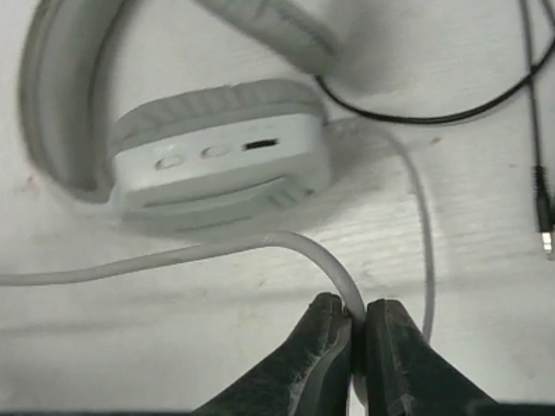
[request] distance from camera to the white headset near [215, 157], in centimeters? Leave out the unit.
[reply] 27.4
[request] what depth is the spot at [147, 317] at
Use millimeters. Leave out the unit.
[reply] 383
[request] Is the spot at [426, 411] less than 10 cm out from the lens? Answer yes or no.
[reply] yes
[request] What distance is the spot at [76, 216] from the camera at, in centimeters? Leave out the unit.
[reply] 41.3
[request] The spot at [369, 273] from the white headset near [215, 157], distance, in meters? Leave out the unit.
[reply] 0.110
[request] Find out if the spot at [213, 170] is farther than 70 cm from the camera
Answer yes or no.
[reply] no
